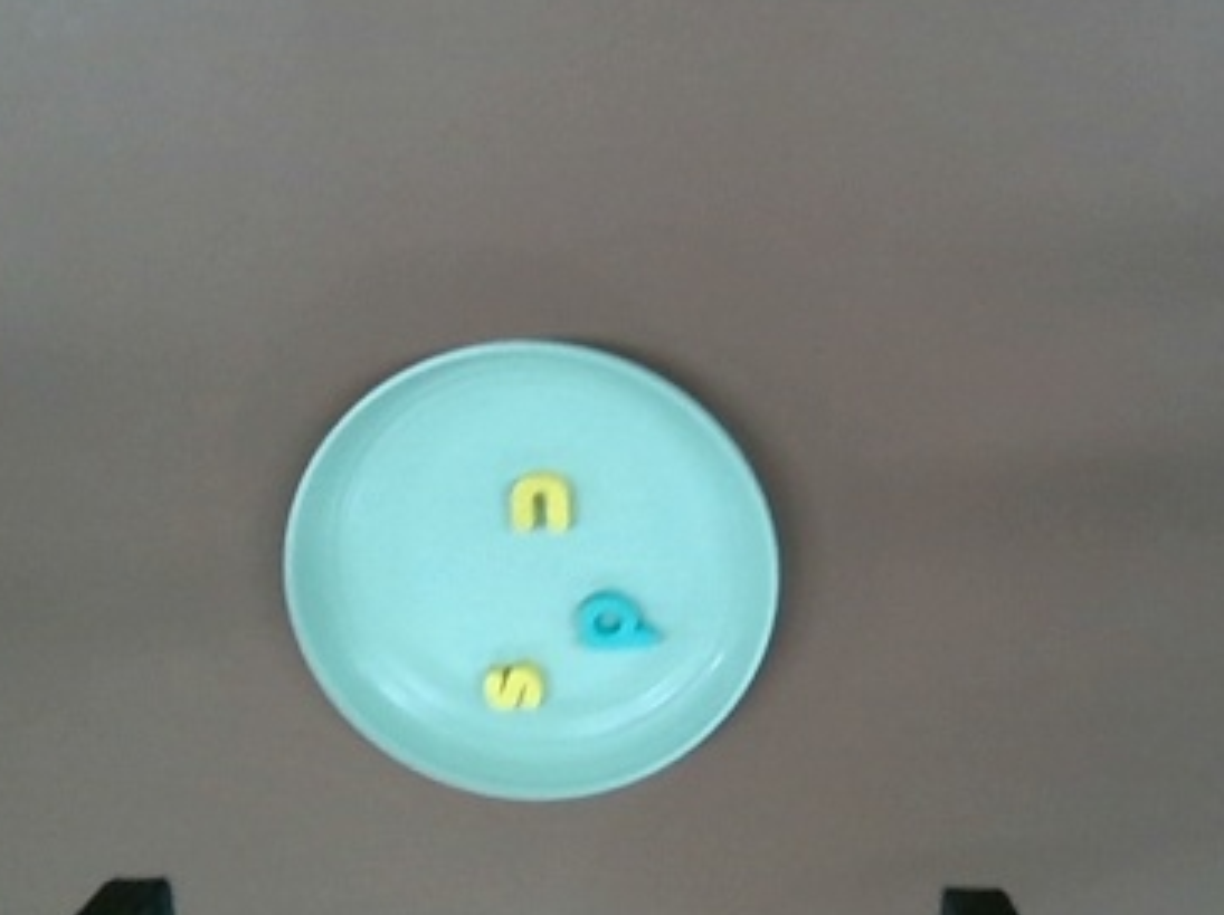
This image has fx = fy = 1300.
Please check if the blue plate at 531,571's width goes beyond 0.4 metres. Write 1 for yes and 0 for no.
0
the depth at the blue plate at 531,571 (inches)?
Around 21 inches.
